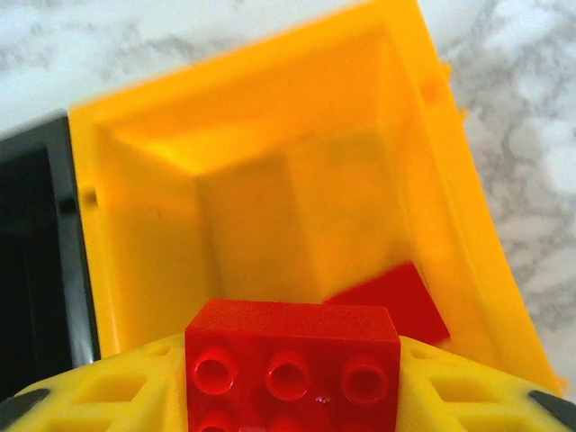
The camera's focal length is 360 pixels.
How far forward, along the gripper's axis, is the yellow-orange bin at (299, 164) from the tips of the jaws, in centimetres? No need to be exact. 11
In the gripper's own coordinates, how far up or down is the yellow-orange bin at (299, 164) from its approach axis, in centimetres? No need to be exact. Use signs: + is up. 2
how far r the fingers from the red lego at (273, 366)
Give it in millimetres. 25
